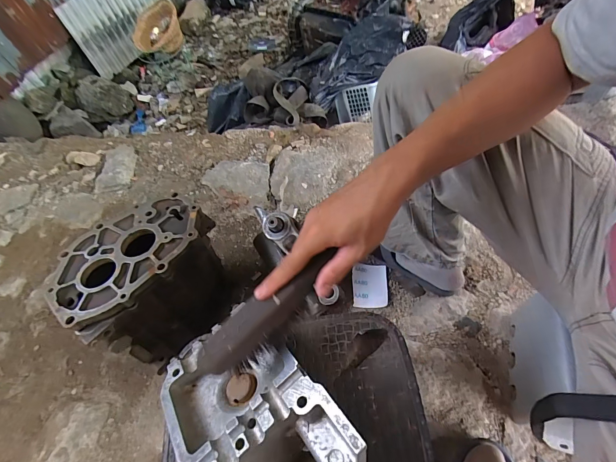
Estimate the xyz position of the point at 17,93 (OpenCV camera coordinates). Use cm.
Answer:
(-144.9, -68.3, 163.8)

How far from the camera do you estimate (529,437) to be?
1.773 feet

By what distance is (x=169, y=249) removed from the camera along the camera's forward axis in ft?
1.829

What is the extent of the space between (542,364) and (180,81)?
231.9cm

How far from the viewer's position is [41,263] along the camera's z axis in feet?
2.771

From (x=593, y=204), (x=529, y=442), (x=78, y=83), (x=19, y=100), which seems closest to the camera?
(x=593, y=204)

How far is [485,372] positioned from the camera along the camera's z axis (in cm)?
60.6

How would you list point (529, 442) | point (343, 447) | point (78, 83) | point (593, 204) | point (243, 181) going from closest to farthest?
point (343, 447), point (593, 204), point (529, 442), point (243, 181), point (78, 83)

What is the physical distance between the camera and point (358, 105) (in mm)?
1201

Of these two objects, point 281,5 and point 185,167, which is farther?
point 281,5

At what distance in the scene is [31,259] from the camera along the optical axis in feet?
2.796

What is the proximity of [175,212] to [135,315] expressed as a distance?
188 millimetres

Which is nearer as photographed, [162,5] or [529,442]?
[529,442]

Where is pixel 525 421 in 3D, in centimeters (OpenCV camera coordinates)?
(35.5, 31.1, 54.6)

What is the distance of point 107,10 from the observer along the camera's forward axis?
1937 millimetres

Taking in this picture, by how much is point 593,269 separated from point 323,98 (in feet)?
3.203

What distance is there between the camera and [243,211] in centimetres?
87.8

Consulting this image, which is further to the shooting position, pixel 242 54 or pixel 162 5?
pixel 242 54

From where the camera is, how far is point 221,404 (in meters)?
0.354

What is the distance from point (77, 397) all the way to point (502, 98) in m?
0.871

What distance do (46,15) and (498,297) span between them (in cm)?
234.9

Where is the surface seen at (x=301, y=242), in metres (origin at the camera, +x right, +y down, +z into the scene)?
(-0.007, 0.011, 0.318)

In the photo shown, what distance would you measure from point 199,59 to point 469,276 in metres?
2.258
